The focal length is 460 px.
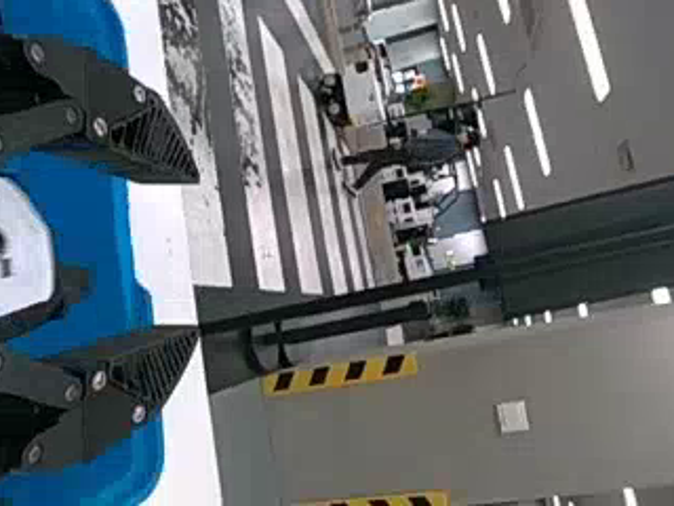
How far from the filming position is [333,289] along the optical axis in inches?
164.89

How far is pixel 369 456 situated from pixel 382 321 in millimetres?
633

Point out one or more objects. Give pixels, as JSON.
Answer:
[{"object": "white-labelled pouch", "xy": [11, 251]}]

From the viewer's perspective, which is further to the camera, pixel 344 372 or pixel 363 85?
pixel 363 85

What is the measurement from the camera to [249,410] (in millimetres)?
2143

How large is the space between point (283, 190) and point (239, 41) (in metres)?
1.030

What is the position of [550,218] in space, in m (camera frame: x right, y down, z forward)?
(0.697, -0.114, 1.470)

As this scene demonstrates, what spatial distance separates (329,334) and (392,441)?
0.592 metres

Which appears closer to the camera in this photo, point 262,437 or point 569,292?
point 569,292

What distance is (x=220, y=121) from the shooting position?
8.142ft

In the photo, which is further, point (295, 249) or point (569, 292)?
point (295, 249)

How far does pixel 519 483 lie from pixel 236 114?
2.433m

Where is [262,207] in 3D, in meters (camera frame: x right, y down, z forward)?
(-0.462, -0.281, 2.846)

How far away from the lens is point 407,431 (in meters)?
2.118

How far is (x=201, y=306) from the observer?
6.373 ft

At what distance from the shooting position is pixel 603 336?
1954mm

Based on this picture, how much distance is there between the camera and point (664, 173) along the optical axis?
3.259m

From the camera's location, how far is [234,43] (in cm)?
293.2
